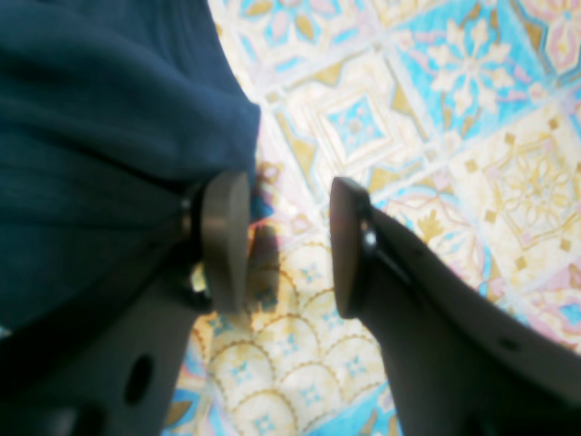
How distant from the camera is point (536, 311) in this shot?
20.4 centimetres

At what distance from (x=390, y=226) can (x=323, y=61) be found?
5.91 inches

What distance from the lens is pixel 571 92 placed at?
22.6 cm

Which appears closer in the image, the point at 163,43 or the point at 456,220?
the point at 163,43

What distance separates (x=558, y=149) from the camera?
22.0 cm

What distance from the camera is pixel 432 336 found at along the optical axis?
0.064 meters

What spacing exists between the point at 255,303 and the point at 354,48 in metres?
0.164

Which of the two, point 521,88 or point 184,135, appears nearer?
point 184,135

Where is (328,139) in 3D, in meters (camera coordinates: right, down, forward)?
(0.023, -0.046, 0.197)

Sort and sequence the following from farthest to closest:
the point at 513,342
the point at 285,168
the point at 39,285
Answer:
the point at 285,168, the point at 39,285, the point at 513,342

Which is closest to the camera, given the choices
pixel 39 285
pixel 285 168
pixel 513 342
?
pixel 513 342

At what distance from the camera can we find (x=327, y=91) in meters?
0.200

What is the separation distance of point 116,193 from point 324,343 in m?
0.134

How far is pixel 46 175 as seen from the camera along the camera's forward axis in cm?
15.4

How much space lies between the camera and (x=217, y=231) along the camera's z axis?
0.282ft

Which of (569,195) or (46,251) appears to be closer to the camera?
(46,251)

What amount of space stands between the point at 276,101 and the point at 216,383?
0.159 m

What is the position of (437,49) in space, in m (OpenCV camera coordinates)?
(0.095, -0.108, 0.215)

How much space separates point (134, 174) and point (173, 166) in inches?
0.79

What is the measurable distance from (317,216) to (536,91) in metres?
0.173

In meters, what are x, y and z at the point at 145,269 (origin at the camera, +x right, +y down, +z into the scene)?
(-0.032, 0.011, 0.073)

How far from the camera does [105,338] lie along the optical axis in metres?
0.057

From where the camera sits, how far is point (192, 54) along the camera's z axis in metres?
0.177
